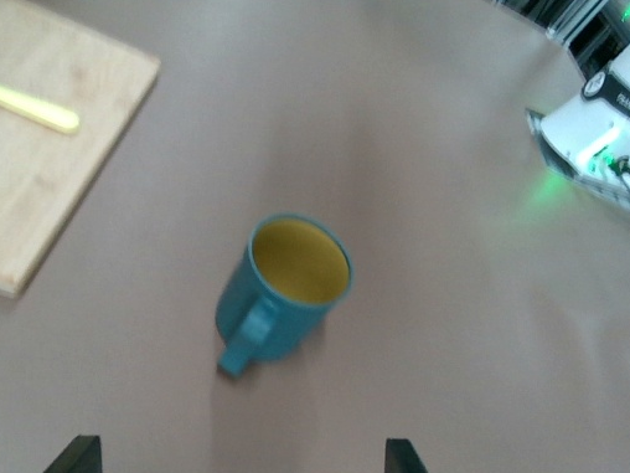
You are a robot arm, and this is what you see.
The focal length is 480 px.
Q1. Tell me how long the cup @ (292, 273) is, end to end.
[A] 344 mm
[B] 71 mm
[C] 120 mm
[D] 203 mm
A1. [C]

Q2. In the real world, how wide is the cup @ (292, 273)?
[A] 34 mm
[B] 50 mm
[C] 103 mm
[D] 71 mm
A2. [D]

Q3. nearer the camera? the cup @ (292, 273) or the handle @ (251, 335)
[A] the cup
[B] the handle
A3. [B]

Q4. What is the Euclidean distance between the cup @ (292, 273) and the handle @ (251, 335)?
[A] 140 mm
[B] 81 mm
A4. [B]

